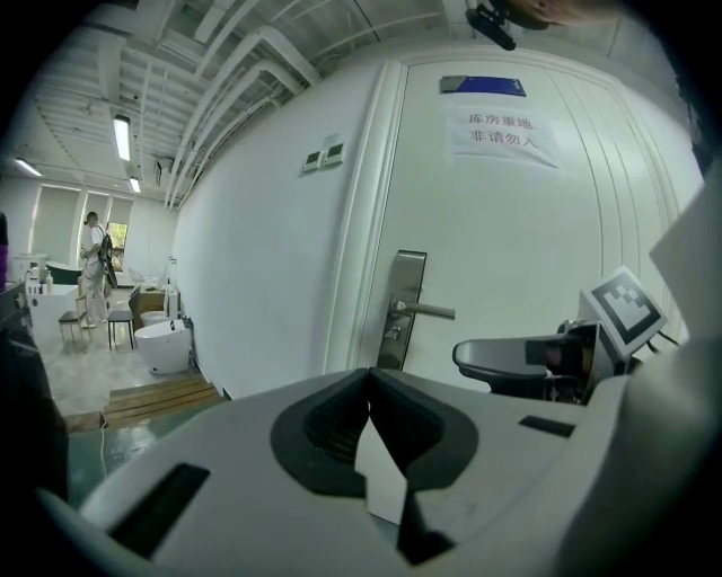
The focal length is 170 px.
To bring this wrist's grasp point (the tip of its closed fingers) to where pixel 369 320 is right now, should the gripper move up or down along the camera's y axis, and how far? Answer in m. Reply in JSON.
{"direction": "down", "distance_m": 0.034}

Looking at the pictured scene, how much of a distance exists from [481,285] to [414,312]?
0.531 ft

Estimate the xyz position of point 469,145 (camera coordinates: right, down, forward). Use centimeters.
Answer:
(27.2, -37.0, 32.5)

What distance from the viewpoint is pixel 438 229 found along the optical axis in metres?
0.372

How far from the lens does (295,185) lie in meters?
0.602

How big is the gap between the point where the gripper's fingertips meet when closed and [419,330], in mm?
305

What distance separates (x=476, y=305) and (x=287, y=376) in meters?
0.676

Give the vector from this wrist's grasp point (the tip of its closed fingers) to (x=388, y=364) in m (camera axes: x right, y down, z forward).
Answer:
(0.051, 0.142, 0.296)

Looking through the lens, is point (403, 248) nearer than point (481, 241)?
No

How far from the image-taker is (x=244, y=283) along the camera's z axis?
74.9cm

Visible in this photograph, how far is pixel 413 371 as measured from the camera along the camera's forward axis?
387mm

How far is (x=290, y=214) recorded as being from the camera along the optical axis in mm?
600

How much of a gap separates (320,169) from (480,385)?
817mm

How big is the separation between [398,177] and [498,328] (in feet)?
1.479

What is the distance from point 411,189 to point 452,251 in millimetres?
197

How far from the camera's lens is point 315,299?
52.2 cm

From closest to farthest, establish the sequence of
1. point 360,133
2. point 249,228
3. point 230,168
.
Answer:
1. point 360,133
2. point 249,228
3. point 230,168

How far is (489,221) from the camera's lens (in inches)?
12.55

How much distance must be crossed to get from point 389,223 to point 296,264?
0.349 m

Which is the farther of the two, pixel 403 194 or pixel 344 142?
pixel 344 142

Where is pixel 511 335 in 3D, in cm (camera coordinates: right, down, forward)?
(31.5, 10.3, 29.3)

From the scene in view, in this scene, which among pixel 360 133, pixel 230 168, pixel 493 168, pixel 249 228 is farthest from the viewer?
pixel 230 168

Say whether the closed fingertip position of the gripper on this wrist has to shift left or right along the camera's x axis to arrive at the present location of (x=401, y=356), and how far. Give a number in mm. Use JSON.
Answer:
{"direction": "right", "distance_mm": 79}

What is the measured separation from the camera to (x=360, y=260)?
448mm

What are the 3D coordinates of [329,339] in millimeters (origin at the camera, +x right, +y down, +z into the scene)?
(-101, 151, 472)

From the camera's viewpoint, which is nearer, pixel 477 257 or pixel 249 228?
pixel 477 257

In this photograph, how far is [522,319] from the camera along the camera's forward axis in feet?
0.930
